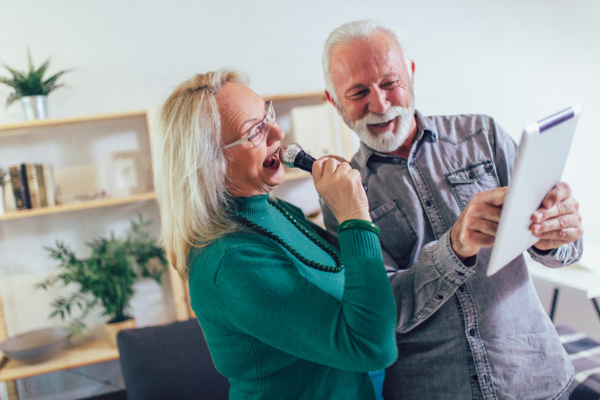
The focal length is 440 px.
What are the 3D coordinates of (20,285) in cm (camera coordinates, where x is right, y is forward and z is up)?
(-169, 268, -52)

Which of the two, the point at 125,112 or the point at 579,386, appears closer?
the point at 579,386

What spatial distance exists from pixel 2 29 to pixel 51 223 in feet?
3.84

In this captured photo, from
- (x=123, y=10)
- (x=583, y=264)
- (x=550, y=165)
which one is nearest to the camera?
(x=550, y=165)

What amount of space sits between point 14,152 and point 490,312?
275cm

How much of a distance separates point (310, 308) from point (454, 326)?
1.55ft

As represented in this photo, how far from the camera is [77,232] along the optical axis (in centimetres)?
273

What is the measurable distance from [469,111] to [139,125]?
2.17m

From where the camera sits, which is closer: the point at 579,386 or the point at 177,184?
the point at 177,184

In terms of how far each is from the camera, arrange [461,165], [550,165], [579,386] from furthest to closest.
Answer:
1. [579,386]
2. [461,165]
3. [550,165]

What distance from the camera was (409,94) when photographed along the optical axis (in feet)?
4.10

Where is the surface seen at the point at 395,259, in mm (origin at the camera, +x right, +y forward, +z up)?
(257, 1192, -160)

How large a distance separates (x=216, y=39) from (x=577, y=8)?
2.42 m

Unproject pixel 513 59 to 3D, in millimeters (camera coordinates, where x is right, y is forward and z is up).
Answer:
(1441, 2980, 951)

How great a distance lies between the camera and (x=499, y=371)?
1.07 meters

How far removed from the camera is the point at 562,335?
218 centimetres

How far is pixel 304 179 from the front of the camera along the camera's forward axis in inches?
115

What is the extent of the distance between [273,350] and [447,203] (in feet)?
1.96

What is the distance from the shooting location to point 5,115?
103 inches

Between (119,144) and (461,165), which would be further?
(119,144)

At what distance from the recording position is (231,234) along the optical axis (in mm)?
921

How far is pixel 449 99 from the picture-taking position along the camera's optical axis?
298 centimetres

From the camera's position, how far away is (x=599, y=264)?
2299mm
